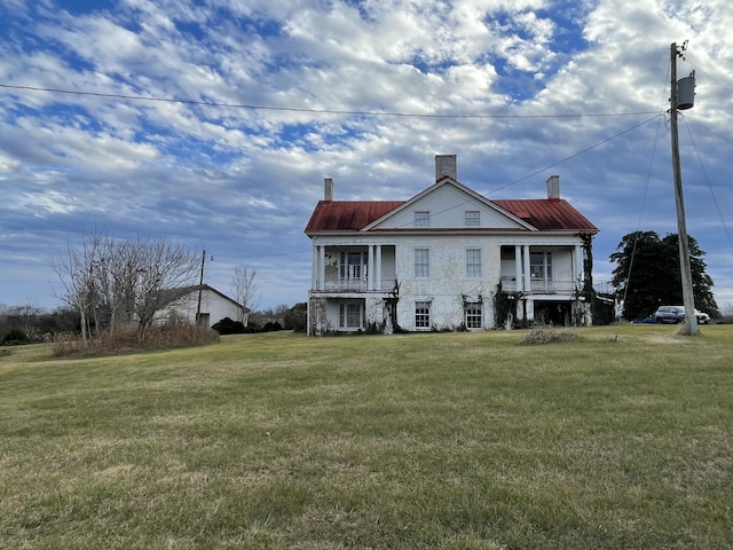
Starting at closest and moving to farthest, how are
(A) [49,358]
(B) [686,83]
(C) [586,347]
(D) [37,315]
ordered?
(C) [586,347] → (B) [686,83] → (A) [49,358] → (D) [37,315]

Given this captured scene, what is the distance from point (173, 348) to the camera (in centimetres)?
2817

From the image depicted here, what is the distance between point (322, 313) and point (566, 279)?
1553 centimetres

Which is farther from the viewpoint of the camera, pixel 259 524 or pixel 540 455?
pixel 540 455

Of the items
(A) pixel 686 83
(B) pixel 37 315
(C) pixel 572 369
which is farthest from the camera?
(B) pixel 37 315

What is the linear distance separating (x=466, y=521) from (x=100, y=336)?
93.4 ft

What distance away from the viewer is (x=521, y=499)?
165 inches

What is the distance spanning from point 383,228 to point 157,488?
95.6 feet

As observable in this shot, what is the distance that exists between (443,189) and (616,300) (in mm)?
14365

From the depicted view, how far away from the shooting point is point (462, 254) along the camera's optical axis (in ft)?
107

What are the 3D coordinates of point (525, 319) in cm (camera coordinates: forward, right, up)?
(3194, 940, -261)

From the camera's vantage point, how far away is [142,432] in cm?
683

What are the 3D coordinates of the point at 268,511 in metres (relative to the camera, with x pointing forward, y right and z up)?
(4.10, -0.74, -1.80)

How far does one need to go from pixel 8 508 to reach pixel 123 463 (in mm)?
1221

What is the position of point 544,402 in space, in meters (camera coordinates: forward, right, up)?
(7.90, 2.61, -1.87)

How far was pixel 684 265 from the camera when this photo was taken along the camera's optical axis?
62.9 ft

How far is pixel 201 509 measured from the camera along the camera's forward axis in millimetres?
4152

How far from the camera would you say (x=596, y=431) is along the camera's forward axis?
20.5 ft

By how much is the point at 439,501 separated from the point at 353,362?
30.2 feet

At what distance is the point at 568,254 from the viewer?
34500 millimetres

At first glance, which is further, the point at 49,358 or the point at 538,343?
the point at 49,358

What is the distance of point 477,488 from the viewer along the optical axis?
4.45 metres

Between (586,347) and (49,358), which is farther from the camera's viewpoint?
(49,358)
